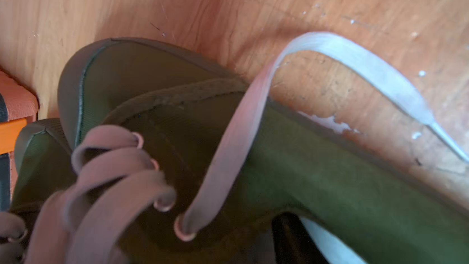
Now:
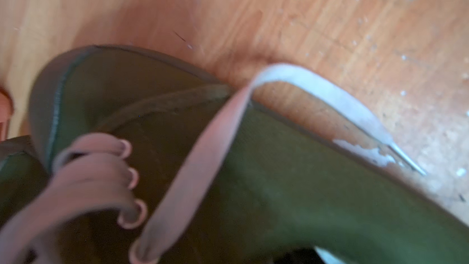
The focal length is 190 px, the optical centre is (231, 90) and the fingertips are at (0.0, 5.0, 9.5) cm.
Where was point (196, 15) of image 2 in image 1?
[166, 4]
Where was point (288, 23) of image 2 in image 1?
[243, 0]
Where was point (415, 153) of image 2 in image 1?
[370, 119]
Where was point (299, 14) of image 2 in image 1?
out of view
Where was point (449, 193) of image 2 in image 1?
[405, 158]
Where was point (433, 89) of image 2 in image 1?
[383, 51]
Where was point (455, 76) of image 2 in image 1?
[405, 35]
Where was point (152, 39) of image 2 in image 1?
[133, 31]
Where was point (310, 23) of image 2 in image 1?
out of view
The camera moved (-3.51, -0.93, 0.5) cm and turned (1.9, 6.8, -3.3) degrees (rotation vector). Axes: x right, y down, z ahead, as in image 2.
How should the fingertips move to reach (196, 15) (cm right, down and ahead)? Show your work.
Same point in image 1: (166, 4)
Lens distortion: small
Corrected for the turn = (166, 4) rotated by (-1.9, -6.8, 3.3) degrees = (146, 3)
Parallax in x = 146 - 196 = -50 px
Pixels from centre = 146 - 231 = -85 px
Depth = (focal length * move right - pixels from centre * move ahead) / parallax = (190 * (-3.51) - (-85) * 0.5) / (-50) = (-666.9 - (-42.5)) / (-50) = -624.4 / (-50) = 12.5 cm
Right of the camera ~ -2.4 cm
Down from the camera ~ -4.7 cm
From the fingertips = (right, down, depth) - fingertips = (-2.4, -4.7, 12.5) - (0.0, 5.0, 9.5) = (-2.4, -9.7, 3.0) cm
Is that point where the fingertips would close? no
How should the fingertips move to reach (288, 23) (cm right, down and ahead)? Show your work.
Same point in image 1: (243, 0)
Lens distortion: small
Corrected for the turn = (243, 0) rotated by (-1.9, -6.8, 3.3) degrees = (225, 8)
Parallax in x = 225 - 288 = -63 px
Pixels from centre = 225 - 231 = -6 px
Depth = (focal length * move right - pixels from centre * move ahead) / parallax = (190 * (-3.51) - (-6) * 0.5) / (-63) = (-666.9 - (-3)) / (-63) = -663.9 / (-63) = 10.5 cm
Right of the camera ~ 3.1 cm
Down from the camera ~ -3.5 cm
From the fingertips = (right, down, depth) - fingertips = (3.1, -3.5, 10.5) - (0.0, 5.0, 9.5) = (3.1, -8.5, 1.0) cm
Is that point where the fingertips would close? no
